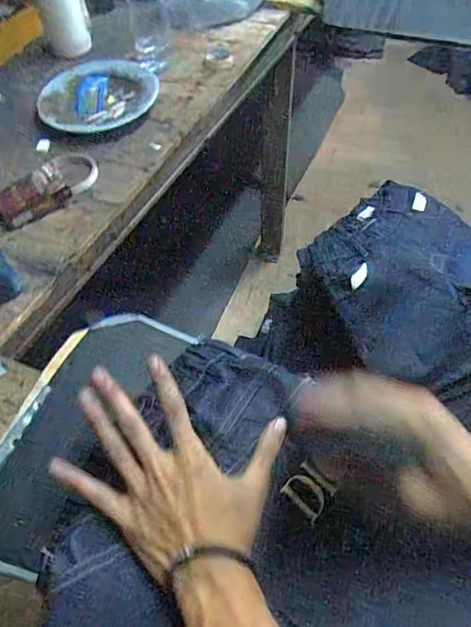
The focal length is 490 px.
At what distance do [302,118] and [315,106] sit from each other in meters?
0.06

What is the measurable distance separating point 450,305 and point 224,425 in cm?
61.2

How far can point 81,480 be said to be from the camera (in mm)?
377

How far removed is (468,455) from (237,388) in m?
0.20

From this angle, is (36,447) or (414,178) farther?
(414,178)

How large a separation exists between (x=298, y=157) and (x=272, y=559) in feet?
5.53

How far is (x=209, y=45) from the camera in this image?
0.98 meters

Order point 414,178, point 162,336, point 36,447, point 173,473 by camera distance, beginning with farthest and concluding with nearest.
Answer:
1. point 414,178
2. point 162,336
3. point 36,447
4. point 173,473

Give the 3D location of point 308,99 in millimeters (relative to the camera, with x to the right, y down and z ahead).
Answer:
(241, -702, 1599)

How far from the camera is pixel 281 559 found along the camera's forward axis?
0.39 meters

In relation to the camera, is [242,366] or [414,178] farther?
[414,178]

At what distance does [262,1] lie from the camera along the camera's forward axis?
104.0cm

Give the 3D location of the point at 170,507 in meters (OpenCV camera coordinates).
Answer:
(-0.050, 0.149, 0.373)

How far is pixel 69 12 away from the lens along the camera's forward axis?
91.6 cm

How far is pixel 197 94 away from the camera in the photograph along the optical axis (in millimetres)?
882

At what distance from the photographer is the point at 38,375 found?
1.664 feet

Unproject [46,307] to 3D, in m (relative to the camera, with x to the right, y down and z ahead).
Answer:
(-0.243, -0.008, 0.628)

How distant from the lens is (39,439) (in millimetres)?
455

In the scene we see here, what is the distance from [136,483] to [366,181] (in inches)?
73.59

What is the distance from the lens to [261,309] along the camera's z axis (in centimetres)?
168.8

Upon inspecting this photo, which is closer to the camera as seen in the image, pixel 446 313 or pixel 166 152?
pixel 166 152

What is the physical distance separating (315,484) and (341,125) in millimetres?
1601

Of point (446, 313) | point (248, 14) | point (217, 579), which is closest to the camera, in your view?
point (217, 579)
